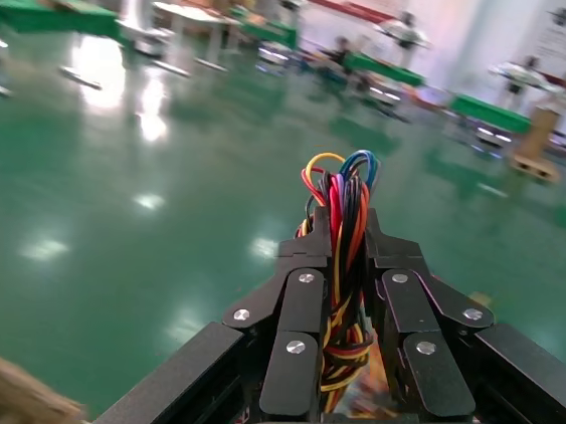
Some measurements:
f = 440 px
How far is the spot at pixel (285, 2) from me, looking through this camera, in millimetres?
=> 6082
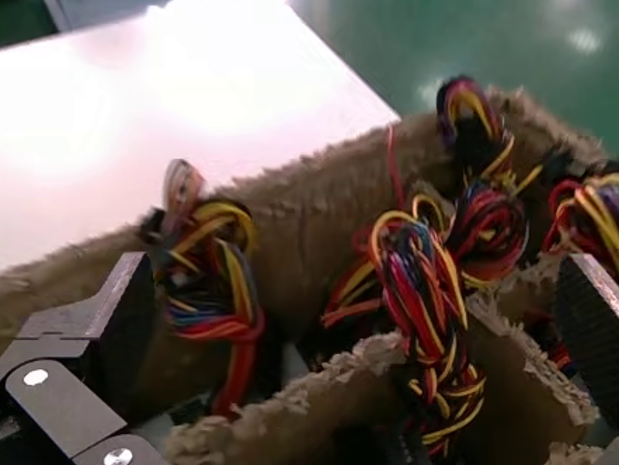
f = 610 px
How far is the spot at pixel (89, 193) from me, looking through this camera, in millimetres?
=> 684
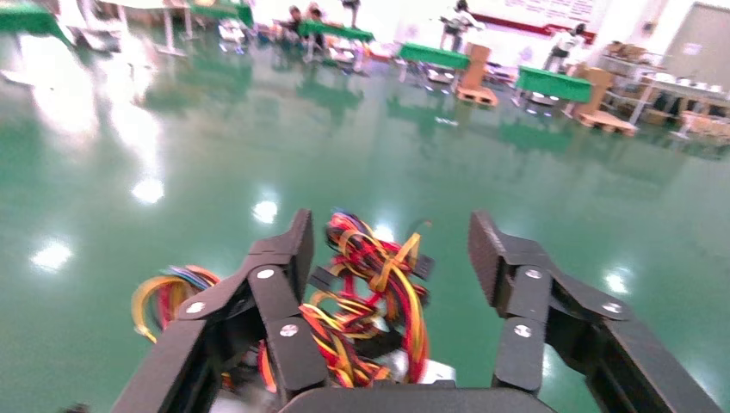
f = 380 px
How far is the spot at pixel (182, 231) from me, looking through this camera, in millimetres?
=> 1757
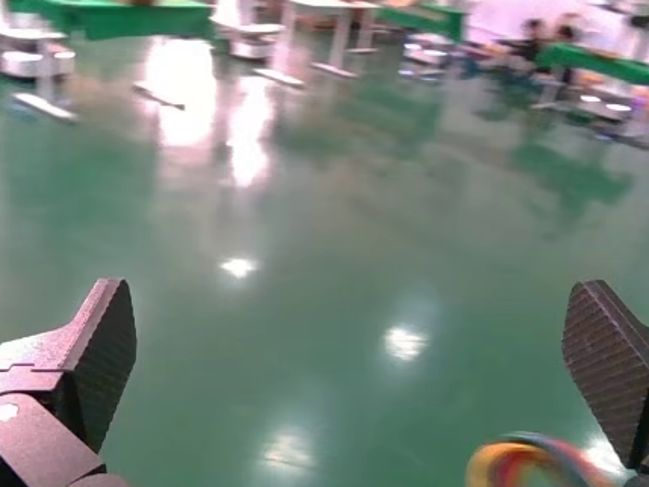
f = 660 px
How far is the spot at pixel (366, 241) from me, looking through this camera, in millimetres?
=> 2663
